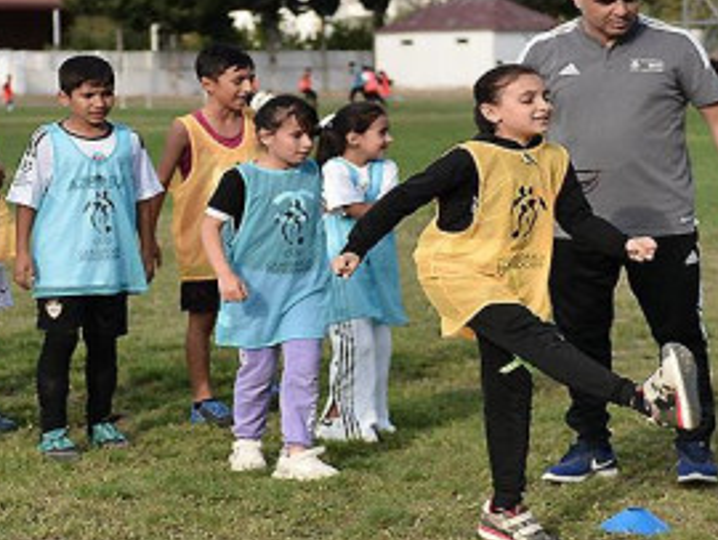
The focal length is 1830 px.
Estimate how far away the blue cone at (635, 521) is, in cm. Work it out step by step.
Endpoints: (601, 524), (670, 528)
Actual span ~ 24.8 cm
Apparent span = sqrt((670 - 601)**2 + (528 - 524)**2) = 69 px
Distance = focal length * actual span / apparent span = 1830 * 24.8 / 69 = 657.7 cm
